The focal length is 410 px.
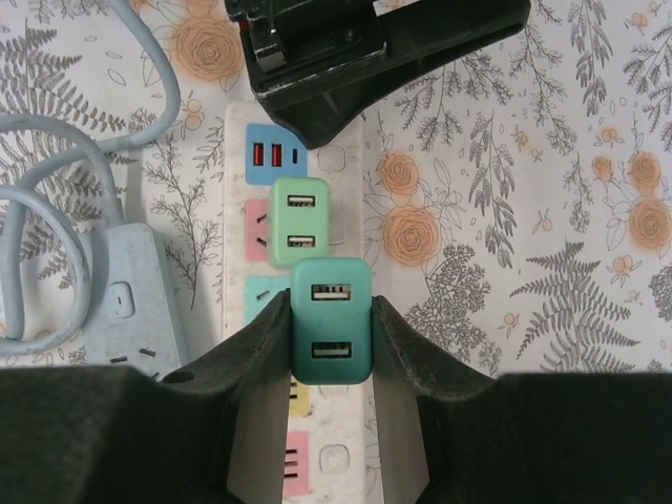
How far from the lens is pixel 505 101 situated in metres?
0.29

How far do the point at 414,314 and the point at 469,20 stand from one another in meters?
0.18

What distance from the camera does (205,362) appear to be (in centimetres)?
8.4

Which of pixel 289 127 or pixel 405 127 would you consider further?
pixel 405 127

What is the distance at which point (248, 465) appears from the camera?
6.3cm

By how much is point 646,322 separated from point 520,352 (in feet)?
0.36

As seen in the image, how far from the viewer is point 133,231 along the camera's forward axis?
21.4 centimetres

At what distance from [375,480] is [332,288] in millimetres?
183

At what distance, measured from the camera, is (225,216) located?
0.22 meters

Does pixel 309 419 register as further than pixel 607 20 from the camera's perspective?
No

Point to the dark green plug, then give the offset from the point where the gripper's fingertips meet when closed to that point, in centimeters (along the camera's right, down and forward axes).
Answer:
[331, 348], offset (0.0, 1.2, -1.9)

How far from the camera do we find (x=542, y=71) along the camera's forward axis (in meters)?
0.30

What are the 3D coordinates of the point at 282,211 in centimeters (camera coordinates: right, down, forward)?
(-2.4, -1.7, 18.2)

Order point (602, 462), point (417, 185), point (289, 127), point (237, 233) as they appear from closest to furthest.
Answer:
1. point (602, 462)
2. point (289, 127)
3. point (237, 233)
4. point (417, 185)

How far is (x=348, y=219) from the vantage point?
234mm

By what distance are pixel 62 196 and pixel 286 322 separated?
0.19 m

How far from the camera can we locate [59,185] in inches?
9.18

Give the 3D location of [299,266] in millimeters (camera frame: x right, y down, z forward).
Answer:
(-12, 5, 133)
